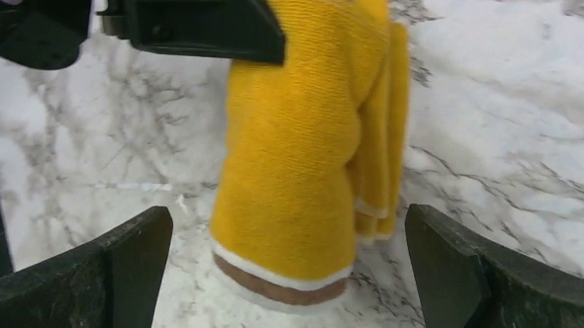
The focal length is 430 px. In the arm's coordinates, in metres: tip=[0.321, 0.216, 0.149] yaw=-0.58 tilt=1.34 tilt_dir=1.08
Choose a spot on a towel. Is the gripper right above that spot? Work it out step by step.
Towel: pixel (307, 199)
Going straight down, the gripper lands at: (310, 228)
Gap right in the picture ≈ 0.001 m
Gap up in the picture ≈ 0.011 m
Picture right, in the arm's axes = (cos(yaw), sin(yaw)) = (cos(-0.58), sin(-0.58)) = (0.836, -0.548)
Picture up, in the arm's axes = (-sin(yaw), cos(yaw)) = (0.548, 0.836)
Move = gap right · picture right + gap up · picture up = 0.001 · (0.836, -0.548) + 0.011 · (0.548, 0.836) = (0.007, 0.009) m
New position = tip + move = (0.321, 0.216) + (0.007, 0.009) = (0.328, 0.225) m
Distance to move = √(0.007² + 0.009²) = 0.011 m
Lined up (within 0.02 m)? 0.011 < 0.02, so yes
